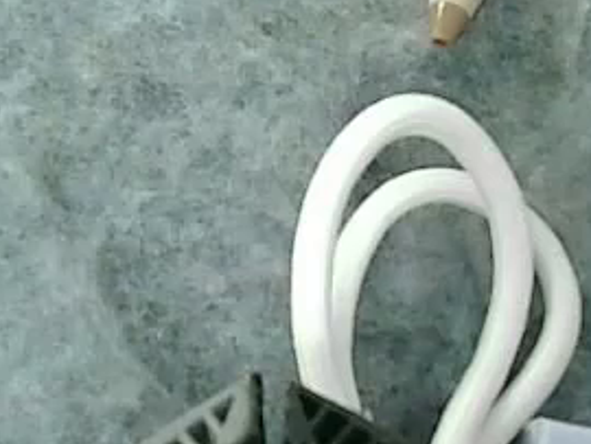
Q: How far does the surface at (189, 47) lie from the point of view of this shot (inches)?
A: 6.1 inches
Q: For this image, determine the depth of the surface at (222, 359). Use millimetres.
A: 142 millimetres
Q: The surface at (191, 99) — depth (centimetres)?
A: 15.2 centimetres
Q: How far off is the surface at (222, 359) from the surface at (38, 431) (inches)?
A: 1.1 inches
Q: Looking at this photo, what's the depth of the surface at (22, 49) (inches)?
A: 6.1 inches
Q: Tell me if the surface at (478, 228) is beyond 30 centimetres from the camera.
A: No
